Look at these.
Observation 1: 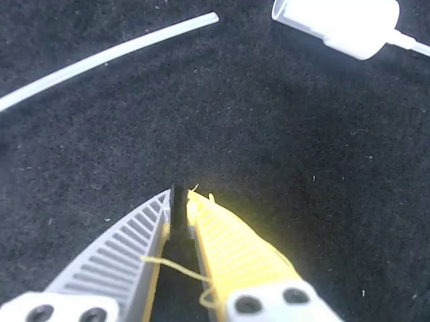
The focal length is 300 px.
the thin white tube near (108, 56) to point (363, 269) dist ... 145 mm
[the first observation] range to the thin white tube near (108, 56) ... 120 mm
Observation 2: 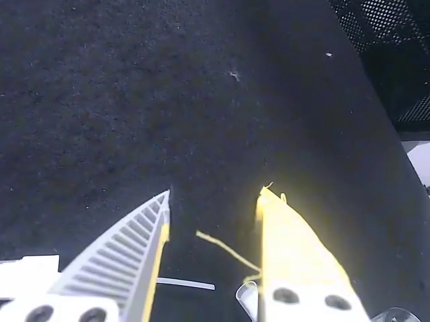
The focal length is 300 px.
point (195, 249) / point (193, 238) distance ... 8 mm
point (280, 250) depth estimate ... 93 mm
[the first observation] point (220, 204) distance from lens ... 130 mm
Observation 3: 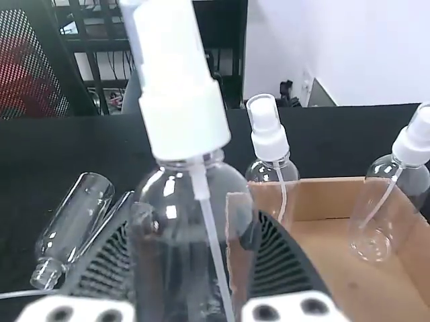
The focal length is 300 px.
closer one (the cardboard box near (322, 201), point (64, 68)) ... the cardboard box near (322, 201)
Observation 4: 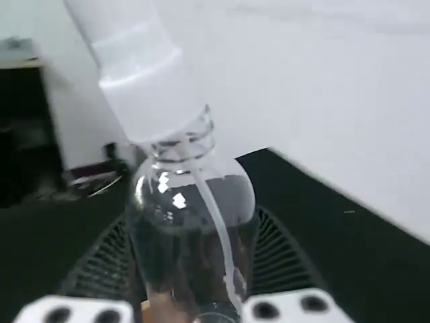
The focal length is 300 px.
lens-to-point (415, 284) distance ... 271 mm
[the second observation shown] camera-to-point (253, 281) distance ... 231 mm
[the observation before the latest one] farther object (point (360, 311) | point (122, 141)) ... point (122, 141)
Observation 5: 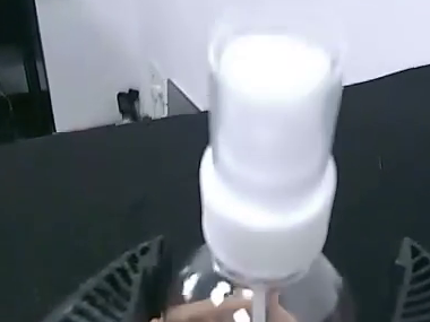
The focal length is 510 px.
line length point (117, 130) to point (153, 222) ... 88 mm
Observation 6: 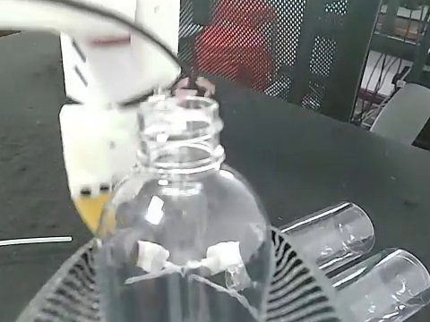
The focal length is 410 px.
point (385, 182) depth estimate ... 361 mm
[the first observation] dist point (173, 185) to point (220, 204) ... 21 mm
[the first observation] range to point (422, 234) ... 146 mm
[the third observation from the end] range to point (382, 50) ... 316 mm
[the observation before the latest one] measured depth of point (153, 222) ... 254 mm
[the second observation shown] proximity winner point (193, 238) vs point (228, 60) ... point (193, 238)
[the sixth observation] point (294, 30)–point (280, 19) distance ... 21 mm
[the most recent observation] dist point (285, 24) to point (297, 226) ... 285 mm
